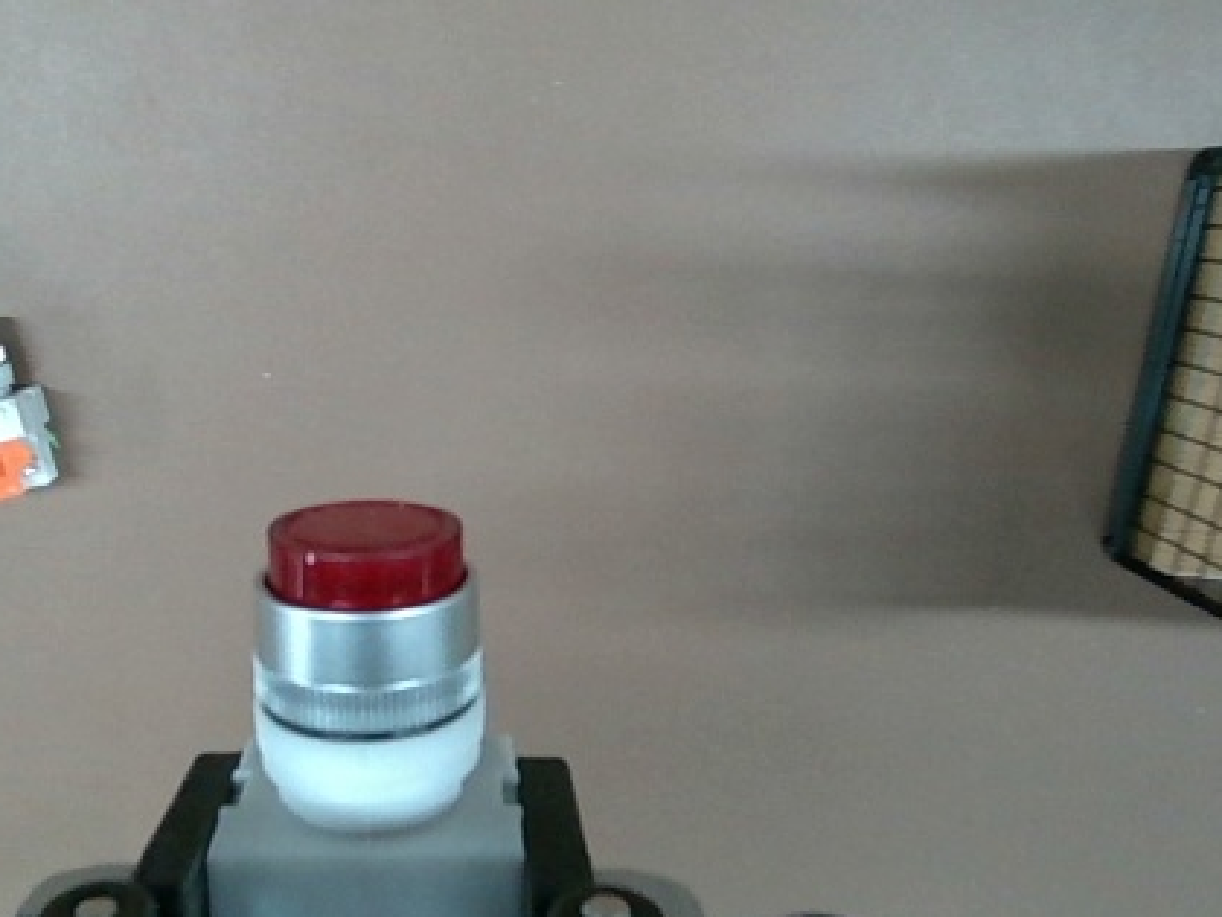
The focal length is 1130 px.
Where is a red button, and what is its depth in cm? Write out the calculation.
Position in the image: (344, 557)
Edges: (269, 556), (461, 556)
Apparent size = 461 - 269 = 192 px
Physical size ≈ 2.2 cm
Distance = focal length · physical size / apparent size = 1130 · 2.2 / 192 = 12.9 cm
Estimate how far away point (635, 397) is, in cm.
42.4
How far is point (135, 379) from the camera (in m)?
0.417
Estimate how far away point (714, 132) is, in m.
0.403
